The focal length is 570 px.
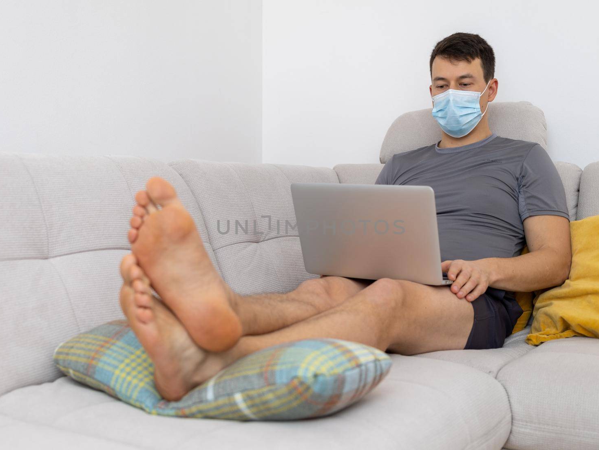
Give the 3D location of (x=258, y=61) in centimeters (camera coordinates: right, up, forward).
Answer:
(-21, 85, 296)

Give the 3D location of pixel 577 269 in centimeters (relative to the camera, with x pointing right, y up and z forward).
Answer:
(79, -13, 160)

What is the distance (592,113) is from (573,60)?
21 cm

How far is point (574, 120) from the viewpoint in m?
2.16

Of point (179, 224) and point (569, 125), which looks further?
point (569, 125)

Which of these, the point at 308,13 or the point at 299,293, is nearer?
the point at 299,293

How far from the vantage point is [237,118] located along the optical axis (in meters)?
2.83

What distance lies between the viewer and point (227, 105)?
108 inches

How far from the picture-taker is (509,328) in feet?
5.33

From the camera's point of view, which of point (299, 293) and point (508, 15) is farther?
point (508, 15)

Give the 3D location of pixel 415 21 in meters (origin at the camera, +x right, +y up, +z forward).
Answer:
(0.52, 0.90, 2.51)

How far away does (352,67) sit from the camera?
2709 millimetres

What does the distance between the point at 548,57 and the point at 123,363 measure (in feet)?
6.39

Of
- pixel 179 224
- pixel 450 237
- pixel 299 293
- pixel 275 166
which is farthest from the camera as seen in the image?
pixel 275 166

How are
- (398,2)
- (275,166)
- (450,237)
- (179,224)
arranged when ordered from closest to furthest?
(179,224) < (450,237) < (275,166) < (398,2)

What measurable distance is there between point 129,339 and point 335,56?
2.02 metres

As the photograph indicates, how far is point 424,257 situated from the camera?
1.31 meters

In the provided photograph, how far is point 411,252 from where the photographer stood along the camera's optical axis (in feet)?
4.31

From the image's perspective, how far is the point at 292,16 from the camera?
9.47 feet

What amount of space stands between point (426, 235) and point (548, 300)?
604 millimetres

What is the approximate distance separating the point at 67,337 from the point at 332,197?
66 cm

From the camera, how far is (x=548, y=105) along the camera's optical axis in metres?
2.21

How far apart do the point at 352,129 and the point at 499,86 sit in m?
0.71
